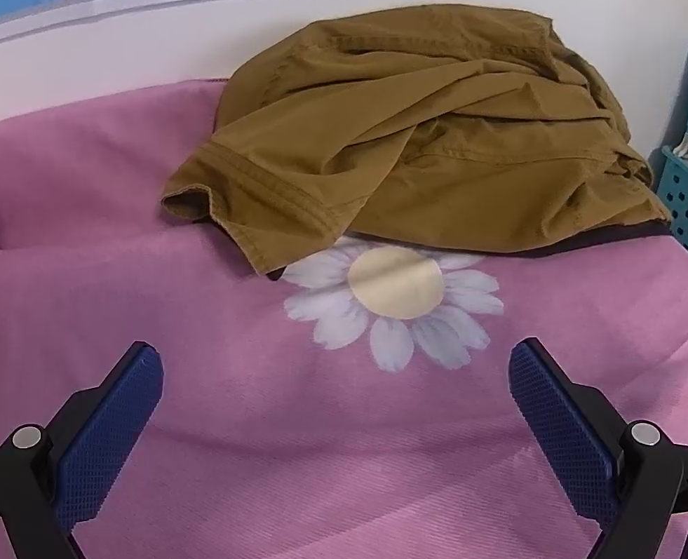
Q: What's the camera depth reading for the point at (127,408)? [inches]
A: 3.5 inches
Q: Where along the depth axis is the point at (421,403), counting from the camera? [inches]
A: 8.3 inches
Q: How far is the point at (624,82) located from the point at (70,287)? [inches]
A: 25.8 inches
